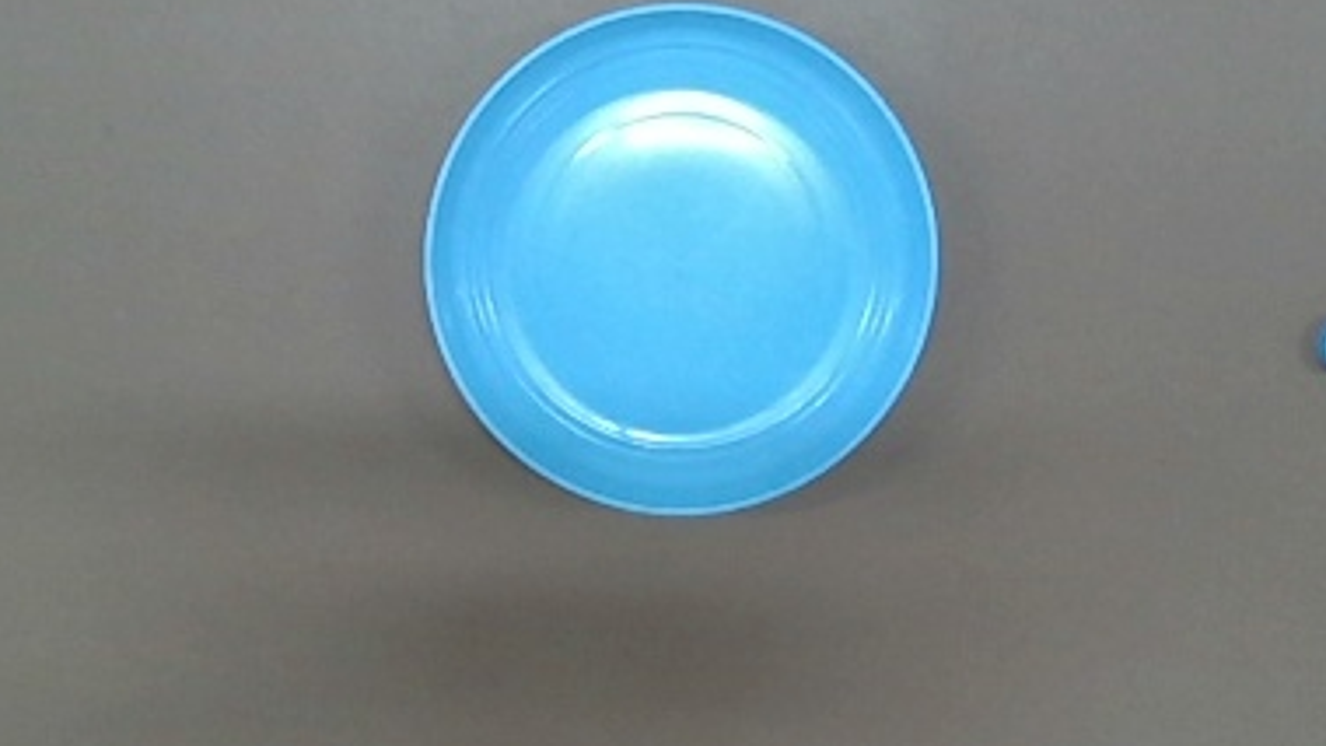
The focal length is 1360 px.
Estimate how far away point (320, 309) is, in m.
0.548
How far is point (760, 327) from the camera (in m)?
0.546
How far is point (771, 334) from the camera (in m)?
0.546
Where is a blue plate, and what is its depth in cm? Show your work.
Position in the image: (683, 218)
Opposite edges: (682, 5), (682, 513)
Apparent size = 513 - 5 = 508 px
Physical size: about 19.7 cm
Distance from the camera = focal length * physical size / apparent size = 1360 * 19.7 / 508 = 52.7 cm
